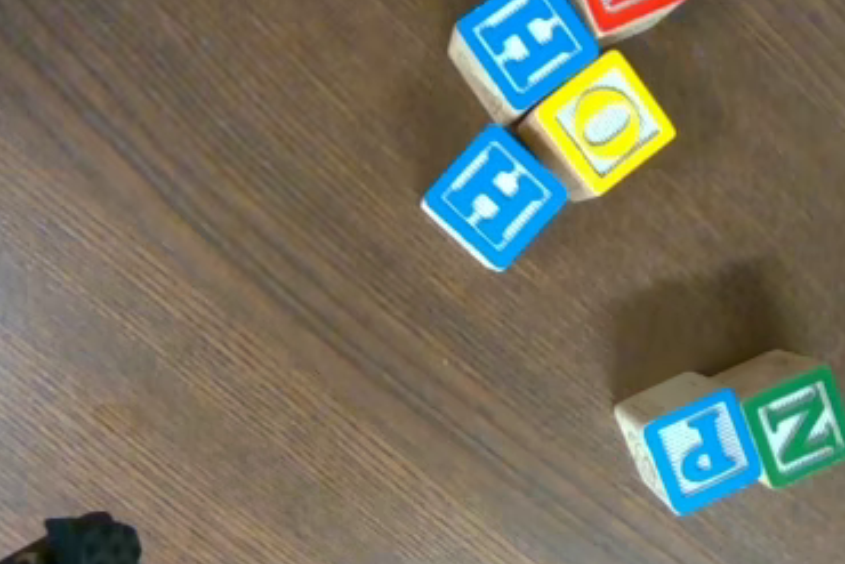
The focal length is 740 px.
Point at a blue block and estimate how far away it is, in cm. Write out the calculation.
Position in the image: (702, 448)
Opposite edges: (687, 407), (721, 497)
Size in the image = sqrt((721 - 687)^2 + (497 - 407)^2) = 96 px
True size: about 2.9 cm
Distance from the camera = focal length * true size / size in the image = 740 * 2.9 / 96 = 22.4 cm
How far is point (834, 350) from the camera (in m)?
0.253
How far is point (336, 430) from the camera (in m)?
0.232
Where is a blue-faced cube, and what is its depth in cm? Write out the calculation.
Position in the image: (494, 199)
Opposite edges: (457, 241), (533, 159)
Size in the image = sqrt((533 - 457)^2 + (241 - 159)^2) = 112 px
True size: about 3.1 cm
Distance from the camera = focal length * true size / size in the image = 740 * 3.1 / 112 = 20.5 cm
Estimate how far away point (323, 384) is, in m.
0.231
